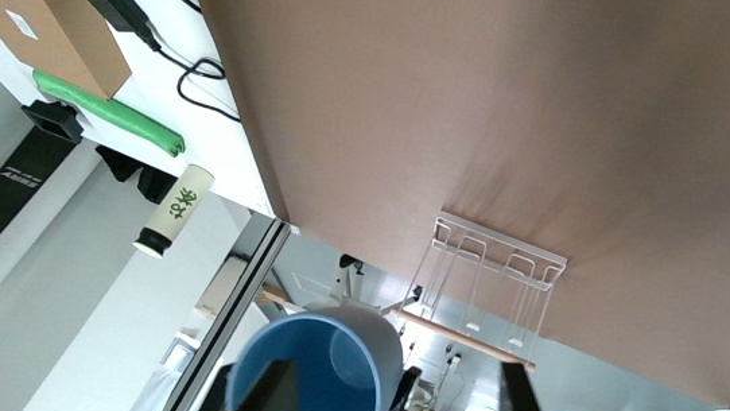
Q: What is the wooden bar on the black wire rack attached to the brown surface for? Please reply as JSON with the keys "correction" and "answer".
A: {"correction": "The wire rack is white, not black.", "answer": "The bar runs along the rack's outer edge, but the photo doesn't show what it is for."}
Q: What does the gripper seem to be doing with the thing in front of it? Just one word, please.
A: Moving
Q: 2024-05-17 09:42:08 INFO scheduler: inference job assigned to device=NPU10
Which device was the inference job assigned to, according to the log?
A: The inference job was assigned to NPU10.
Q: How far must the fingertips go to be at the cup near (x=317, y=396) (centimeters)? Use a full sentence.
A: Distance from the claw tips to the cup near (x=317, y=396) is estimated at 15.4 centimeters.
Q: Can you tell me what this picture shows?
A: A tilted view from a gripper shows a blue cup up close, a wire rack on a large brown surface, and a white surface with a cardboard box, a green roll, black cables and a cream cylinder with green writing.
